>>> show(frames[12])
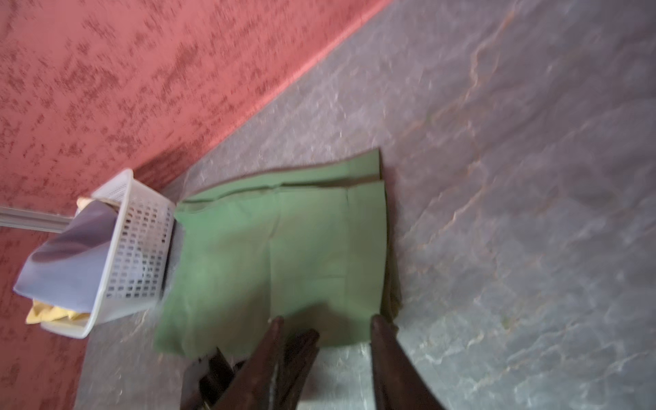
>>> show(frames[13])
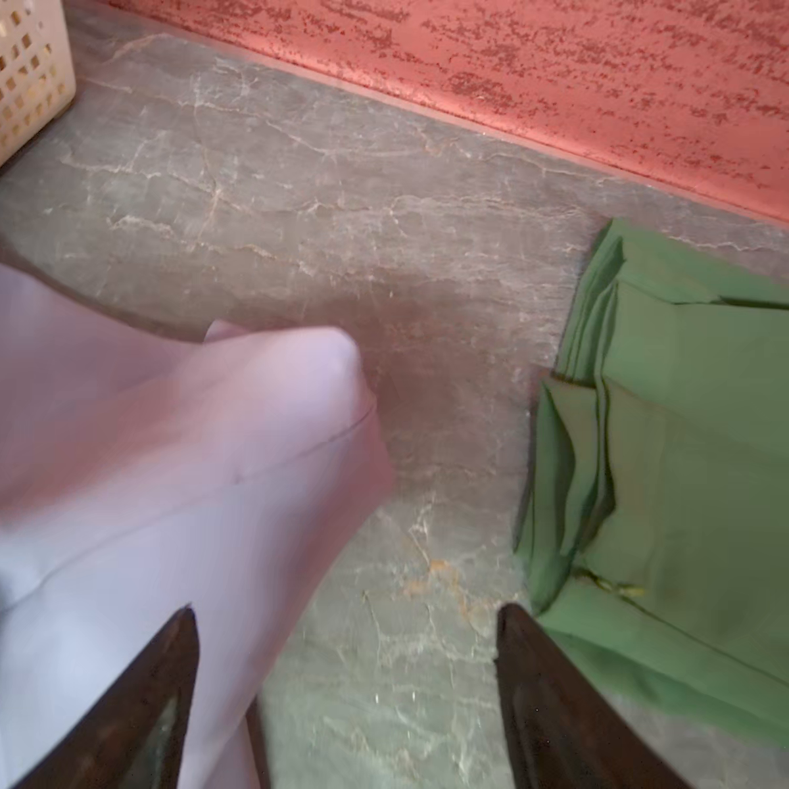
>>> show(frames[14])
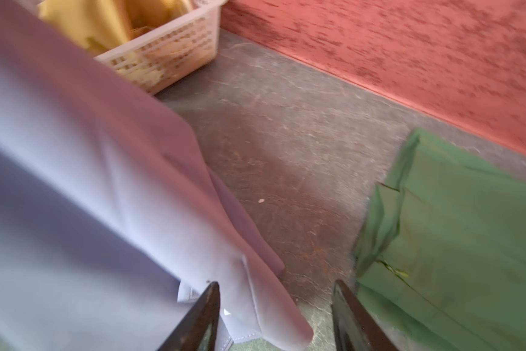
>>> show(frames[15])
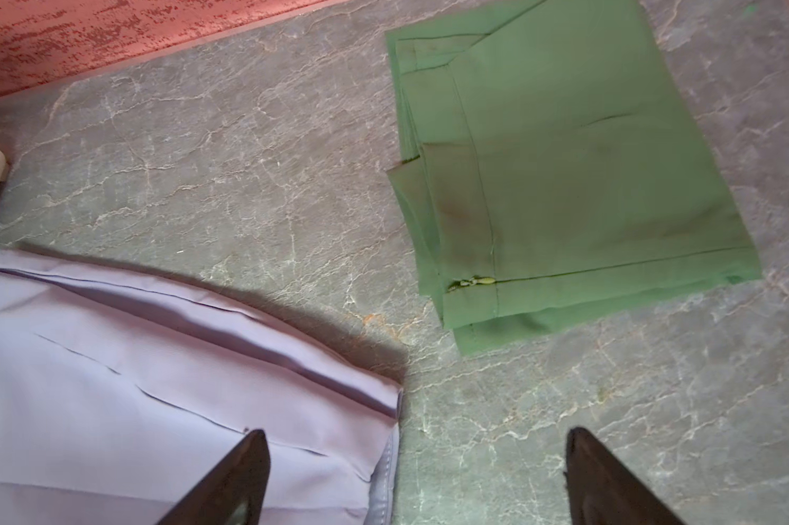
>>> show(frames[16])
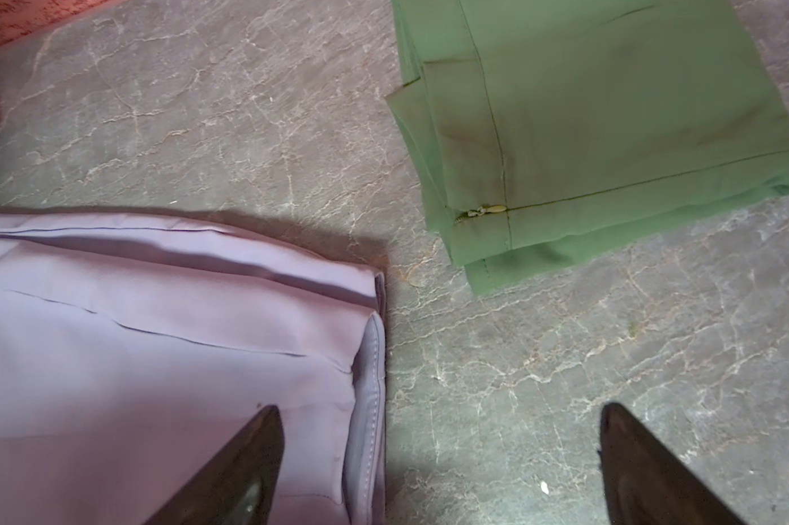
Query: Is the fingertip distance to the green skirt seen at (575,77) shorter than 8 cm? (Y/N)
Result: N.
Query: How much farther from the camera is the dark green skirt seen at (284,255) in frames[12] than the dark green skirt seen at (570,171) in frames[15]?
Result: 4.8 cm.
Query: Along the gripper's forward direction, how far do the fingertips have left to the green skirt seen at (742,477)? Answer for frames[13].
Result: 13.0 cm.
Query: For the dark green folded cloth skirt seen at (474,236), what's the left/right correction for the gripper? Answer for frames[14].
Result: Right 23.2 cm.
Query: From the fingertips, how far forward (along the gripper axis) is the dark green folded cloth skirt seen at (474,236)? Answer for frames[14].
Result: 12.3 cm.
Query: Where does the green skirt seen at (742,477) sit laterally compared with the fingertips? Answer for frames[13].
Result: Right 21.2 cm.
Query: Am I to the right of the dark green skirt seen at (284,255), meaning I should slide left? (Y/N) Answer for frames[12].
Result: Y.
